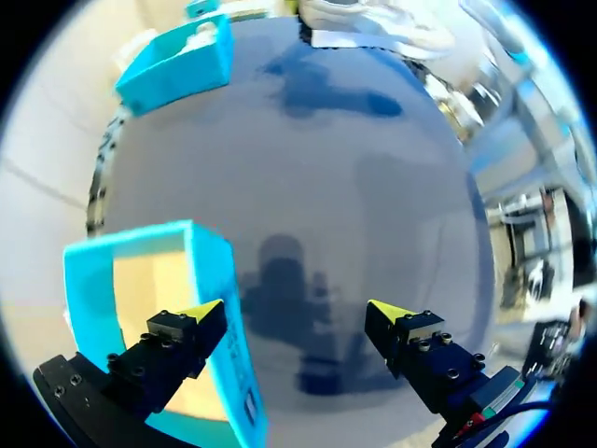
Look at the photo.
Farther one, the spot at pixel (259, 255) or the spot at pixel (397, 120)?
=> The spot at pixel (397, 120)
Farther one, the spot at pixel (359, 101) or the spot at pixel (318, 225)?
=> The spot at pixel (359, 101)
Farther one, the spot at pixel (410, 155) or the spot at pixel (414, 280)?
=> The spot at pixel (410, 155)
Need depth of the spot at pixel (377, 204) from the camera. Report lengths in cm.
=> 33.8 cm
